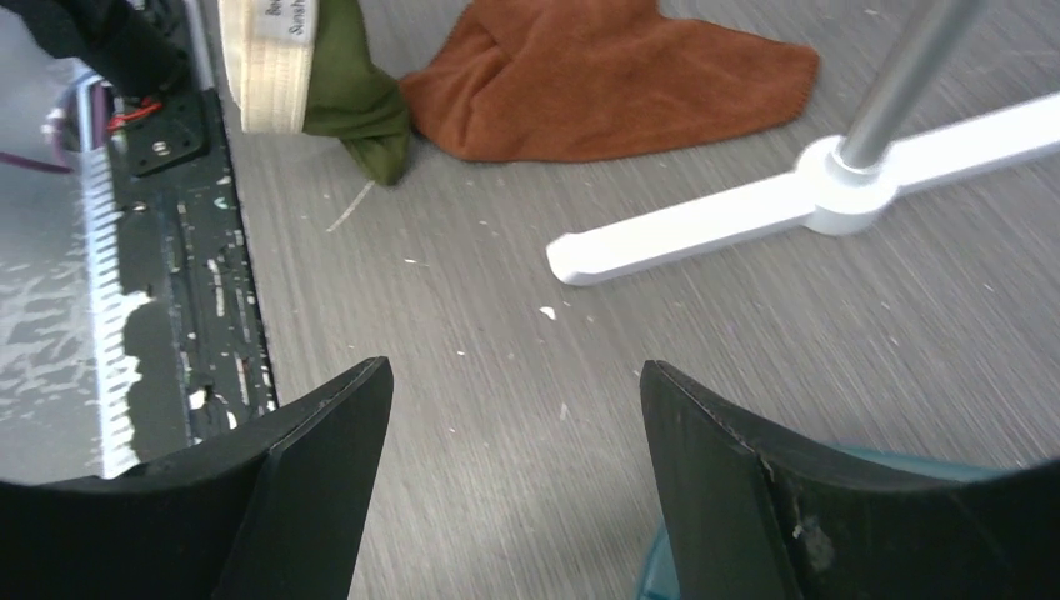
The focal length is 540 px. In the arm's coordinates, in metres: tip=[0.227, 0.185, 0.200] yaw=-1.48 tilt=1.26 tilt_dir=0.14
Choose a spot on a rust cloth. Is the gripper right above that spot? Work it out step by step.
Rust cloth: at (561, 80)
Spot straight below the gripper: (558, 452)
Error right in the picture: about 0.013 m
Error up in the picture: about 0.228 m
Picture right, in the arm's axes = (cos(yaw), sin(yaw)) = (cos(-1.48), sin(-1.48)) = (0.091, -0.996)
Picture up, in the arm's axes = (-sin(yaw), cos(yaw)) = (0.996, 0.091)
Move = error right * picture right + error up * picture up = 0.013 * (0.091, -0.996) + 0.228 * (0.996, 0.091) = (0.228, 0.008) m
Goal = tip + move = (0.227, 0.185) + (0.228, 0.008) = (0.455, 0.193) m
Distance to move = sqrt(0.228^2 + 0.008^2) = 0.228 m
Lined up (within 0.02 m)? 0.228 >= 0.02, so no
